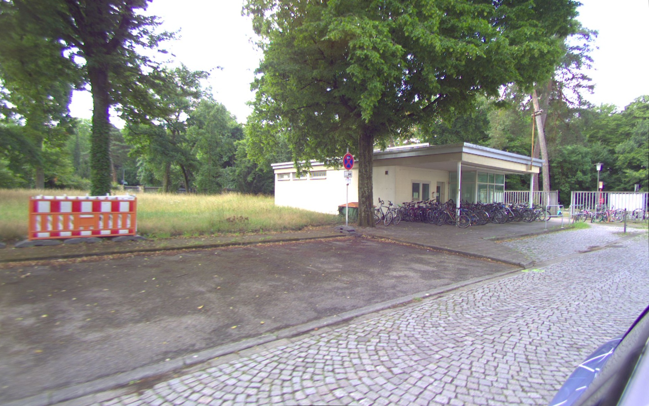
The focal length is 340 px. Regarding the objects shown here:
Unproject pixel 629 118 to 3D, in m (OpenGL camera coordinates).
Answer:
(57.04, 14.20, -61.90)

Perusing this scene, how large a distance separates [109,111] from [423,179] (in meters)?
16.5

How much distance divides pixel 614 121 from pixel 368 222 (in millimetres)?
68003

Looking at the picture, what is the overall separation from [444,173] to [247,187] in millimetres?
34802

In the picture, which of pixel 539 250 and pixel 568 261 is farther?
pixel 539 250

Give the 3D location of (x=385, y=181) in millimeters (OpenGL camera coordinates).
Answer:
(3778, 1002, -19384)

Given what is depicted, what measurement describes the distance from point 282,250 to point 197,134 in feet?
136

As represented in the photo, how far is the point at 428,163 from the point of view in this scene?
60.0ft

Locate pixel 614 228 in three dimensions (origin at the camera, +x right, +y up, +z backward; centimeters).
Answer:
(1626, -154, -1855)

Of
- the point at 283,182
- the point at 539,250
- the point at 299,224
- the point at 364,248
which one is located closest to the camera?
the point at 364,248

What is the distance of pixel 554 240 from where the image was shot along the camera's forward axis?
1310 centimetres

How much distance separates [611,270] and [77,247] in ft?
39.7

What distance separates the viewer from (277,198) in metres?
29.1

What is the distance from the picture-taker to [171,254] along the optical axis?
760cm

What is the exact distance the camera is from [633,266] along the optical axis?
824 centimetres

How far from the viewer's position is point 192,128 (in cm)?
4409

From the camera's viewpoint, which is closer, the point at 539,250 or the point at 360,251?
the point at 360,251

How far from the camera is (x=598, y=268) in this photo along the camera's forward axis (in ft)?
26.0

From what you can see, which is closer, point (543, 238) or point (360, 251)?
point (360, 251)

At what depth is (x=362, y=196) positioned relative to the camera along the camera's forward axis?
1365 cm

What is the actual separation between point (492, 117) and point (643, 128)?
39.6 meters

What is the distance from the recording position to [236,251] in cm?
825

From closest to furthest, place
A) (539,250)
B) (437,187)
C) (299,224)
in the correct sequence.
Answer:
(539,250)
(299,224)
(437,187)
